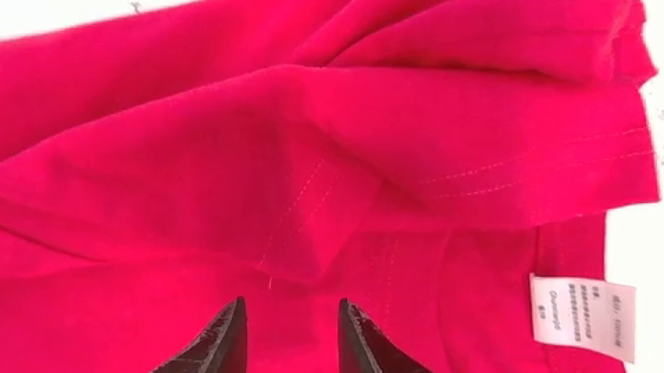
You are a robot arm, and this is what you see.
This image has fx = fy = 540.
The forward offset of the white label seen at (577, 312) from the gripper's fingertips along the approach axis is 0.019 metres.
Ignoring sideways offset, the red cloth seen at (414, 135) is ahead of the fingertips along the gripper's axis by 0.048 metres.
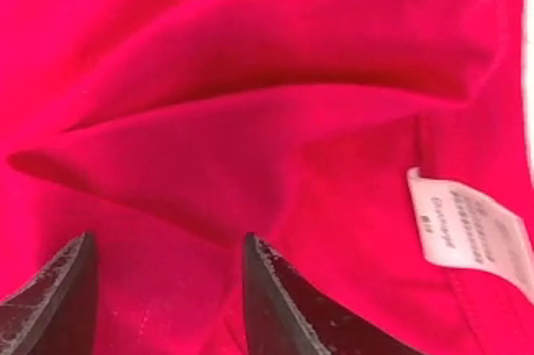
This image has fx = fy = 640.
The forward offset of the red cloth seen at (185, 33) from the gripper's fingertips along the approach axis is 0.036 metres.
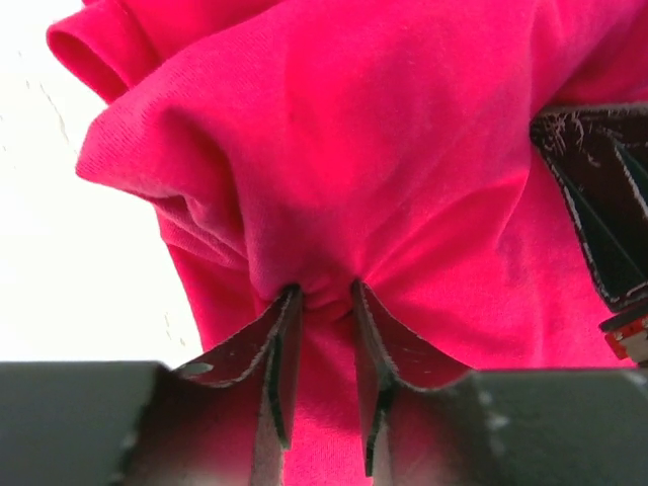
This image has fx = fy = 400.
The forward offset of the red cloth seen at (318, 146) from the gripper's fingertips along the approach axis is 0.012 metres.
